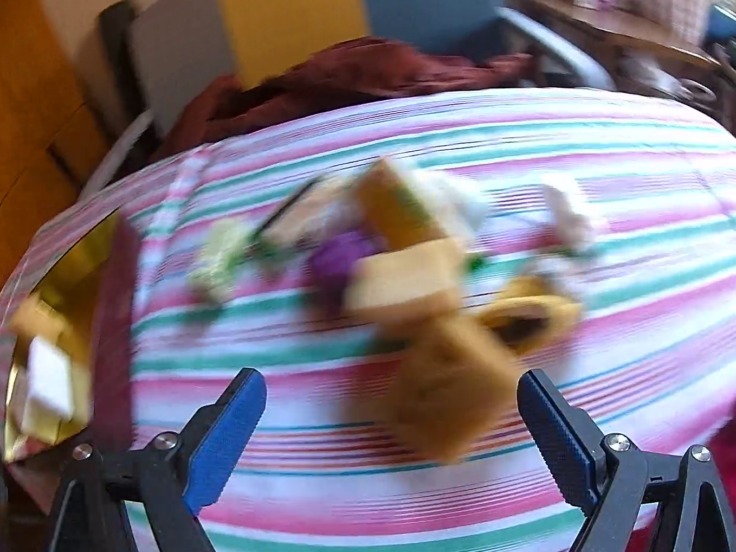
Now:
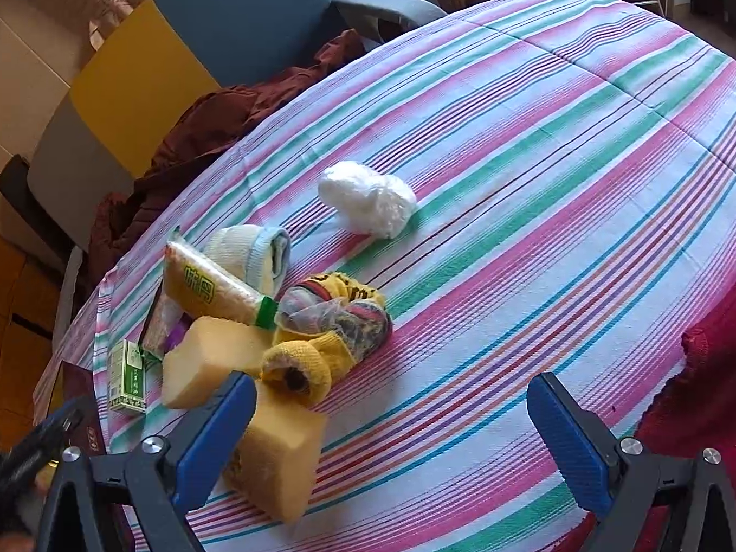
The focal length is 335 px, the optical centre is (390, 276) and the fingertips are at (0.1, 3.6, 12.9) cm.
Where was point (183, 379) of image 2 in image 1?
[404, 291]
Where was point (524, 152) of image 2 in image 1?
[669, 239]
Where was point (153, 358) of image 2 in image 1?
[266, 250]
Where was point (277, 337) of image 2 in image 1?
[518, 289]
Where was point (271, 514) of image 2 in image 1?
[430, 454]
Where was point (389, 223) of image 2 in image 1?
[580, 242]
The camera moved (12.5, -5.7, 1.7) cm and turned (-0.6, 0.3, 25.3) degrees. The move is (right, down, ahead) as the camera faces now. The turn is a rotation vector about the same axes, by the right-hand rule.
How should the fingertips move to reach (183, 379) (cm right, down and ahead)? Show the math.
In image 1: (404, 291)
Lens distortion: too large to triangulate
Estimated depth ≈ 15.2 cm
Right of the camera ≈ -11.4 cm
Down from the camera ≈ 5.6 cm
Offset = (right, down, depth) - fingertips = (-11.4, 5.6, 15.2) - (0.1, 3.6, 12.9) = (-11.5, 2.0, 2.3) cm
Is that point where the fingertips would close? no
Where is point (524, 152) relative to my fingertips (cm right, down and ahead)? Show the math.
In image 1: (669, 239)
Lens distortion: too large to triangulate
Estimated depth ≈ 21.1 cm
Right of the camera ≈ 9.4 cm
Down from the camera ≈ -8.7 cm
Offset = (right, down, depth) - fingertips = (9.4, -8.7, 21.1) - (0.1, 3.6, 12.9) = (9.3, -12.3, 8.2) cm
Is that point where the fingertips would close? no
